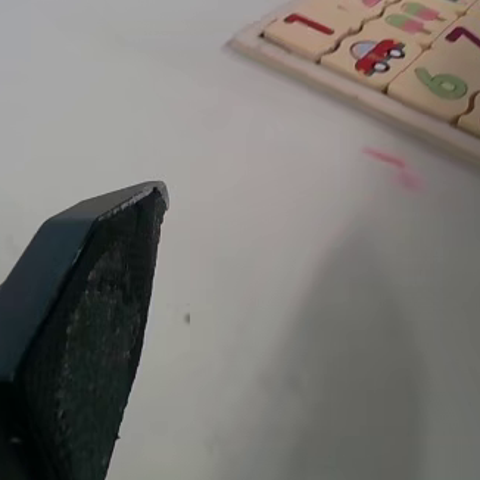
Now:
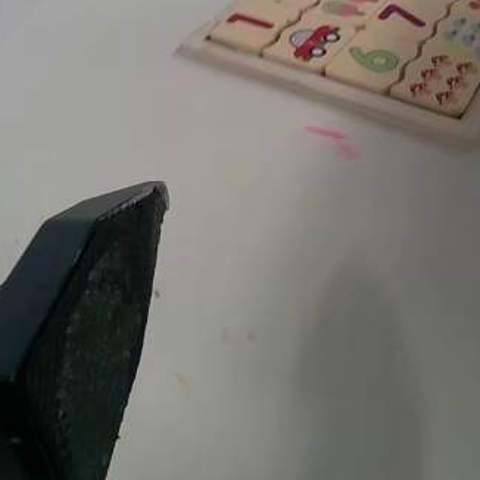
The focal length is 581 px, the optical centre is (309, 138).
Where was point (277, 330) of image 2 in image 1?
[325, 383]
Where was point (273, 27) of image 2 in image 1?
[333, 33]
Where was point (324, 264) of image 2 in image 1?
[381, 310]
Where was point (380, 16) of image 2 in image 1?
[448, 38]
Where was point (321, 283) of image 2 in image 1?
[377, 332]
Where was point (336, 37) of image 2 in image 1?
[400, 54]
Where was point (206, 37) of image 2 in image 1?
[260, 34]
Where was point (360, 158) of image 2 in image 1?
[423, 191]
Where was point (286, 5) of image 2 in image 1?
[348, 12]
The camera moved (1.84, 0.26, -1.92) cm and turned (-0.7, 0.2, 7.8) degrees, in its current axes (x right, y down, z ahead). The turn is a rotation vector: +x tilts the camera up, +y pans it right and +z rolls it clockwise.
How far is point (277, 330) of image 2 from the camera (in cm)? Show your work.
Same point in image 1: (325, 383)
Lens distortion: small
Corrected for the turn = (325, 383) rotated by (0.7, -0.2, -7.8) degrees = (355, 370)
Disparity in x = 355 - 277 = 78 px
Pixels from centre = 355 - 309 = 46 px
Depth = (focal length * move right - pixels from centre * move ahead) / disparity = (581 * 1.84 - 46 * (-1.92)) / 78 = (1069.04 - (-88.32)) / 78 = 1157.36 / 78 = 14.8 cm
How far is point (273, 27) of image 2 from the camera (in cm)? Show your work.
Same point in image 1: (333, 33)
Lens distortion: small
Corrected for the turn = (333, 33) rotated by (0.7, -0.2, -7.8) degrees = (316, 24)
Disparity in x = 316 - 273 = 43 px
Pixels from centre = 316 - 309 = 7 px
Depth = (focal length * move right - pixels from centre * move ahead) / disparity = (581 * 1.84 - 7 * (-1.92)) / 43 = (1069.04 - (-13.44)) / 43 = 1082.48 / 43 = 25.2 cm
